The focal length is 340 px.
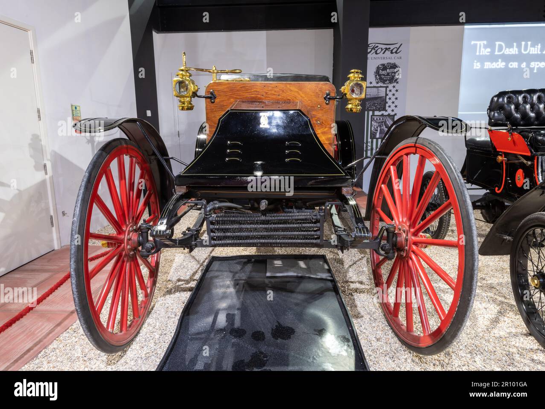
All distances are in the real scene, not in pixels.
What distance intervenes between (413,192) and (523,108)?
9.44 feet

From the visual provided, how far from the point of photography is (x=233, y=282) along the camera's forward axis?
2580 millimetres

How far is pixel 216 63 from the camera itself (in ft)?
20.0

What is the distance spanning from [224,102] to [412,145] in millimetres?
1541

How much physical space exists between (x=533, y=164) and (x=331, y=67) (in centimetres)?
398

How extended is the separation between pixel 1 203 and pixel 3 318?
3.61ft

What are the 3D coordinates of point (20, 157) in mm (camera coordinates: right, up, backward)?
(-2237, 419, -3044)

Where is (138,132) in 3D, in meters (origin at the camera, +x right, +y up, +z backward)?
(-0.86, 0.46, -2.21)

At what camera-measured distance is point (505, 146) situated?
3.15m

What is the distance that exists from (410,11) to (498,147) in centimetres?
351

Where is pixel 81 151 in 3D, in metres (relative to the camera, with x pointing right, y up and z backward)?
(-2.20, 0.61, -3.96)

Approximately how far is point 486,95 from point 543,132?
3.35m

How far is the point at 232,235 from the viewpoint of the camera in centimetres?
182

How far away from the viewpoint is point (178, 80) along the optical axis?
2426mm

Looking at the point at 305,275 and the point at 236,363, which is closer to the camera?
the point at 236,363

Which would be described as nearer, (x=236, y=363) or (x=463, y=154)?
(x=236, y=363)

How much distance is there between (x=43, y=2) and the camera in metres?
3.30

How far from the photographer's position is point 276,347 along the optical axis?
1.81 metres

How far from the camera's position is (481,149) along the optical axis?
3.50 m

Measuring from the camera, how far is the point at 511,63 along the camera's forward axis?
553 centimetres
